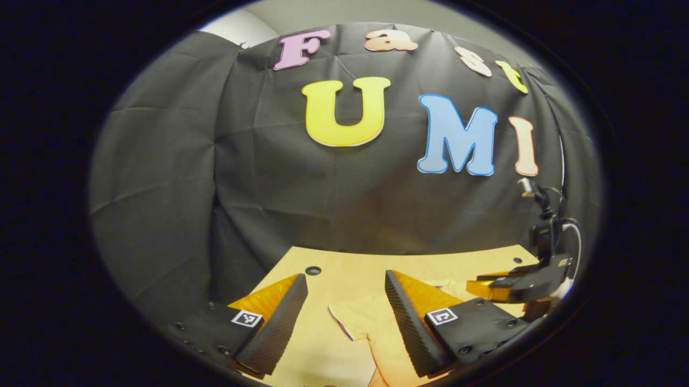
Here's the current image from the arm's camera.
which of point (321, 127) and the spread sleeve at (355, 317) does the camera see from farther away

point (321, 127)

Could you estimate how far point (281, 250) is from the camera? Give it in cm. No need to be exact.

73cm

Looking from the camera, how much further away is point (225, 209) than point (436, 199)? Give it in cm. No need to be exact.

14cm

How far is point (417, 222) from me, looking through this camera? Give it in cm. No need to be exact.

62cm

